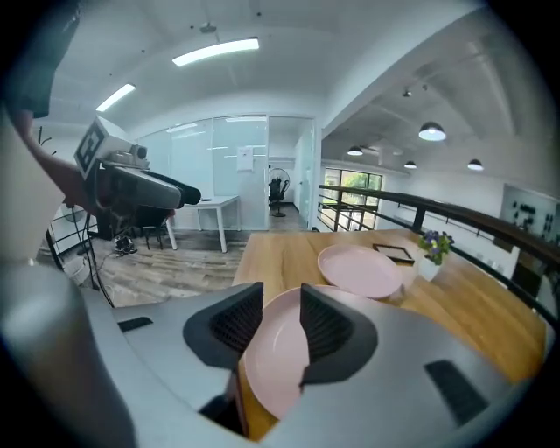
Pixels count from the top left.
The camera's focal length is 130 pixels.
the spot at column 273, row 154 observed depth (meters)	4.110
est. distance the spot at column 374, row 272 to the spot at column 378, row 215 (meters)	1.064
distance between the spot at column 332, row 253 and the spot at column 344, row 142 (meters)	5.388
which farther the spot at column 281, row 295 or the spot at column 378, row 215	spot at column 378, row 215
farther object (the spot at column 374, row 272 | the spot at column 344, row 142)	spot at column 344, row 142
